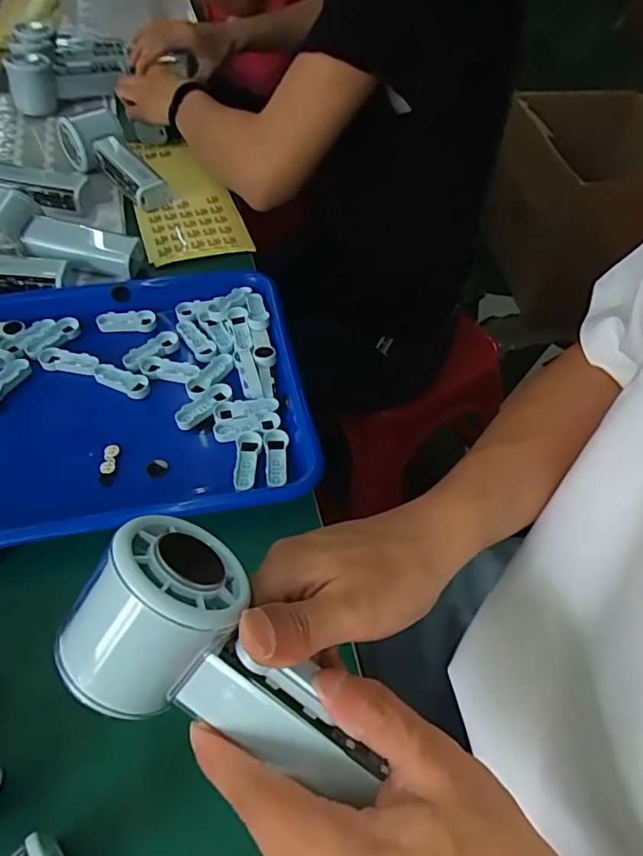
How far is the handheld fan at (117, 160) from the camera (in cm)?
61.4
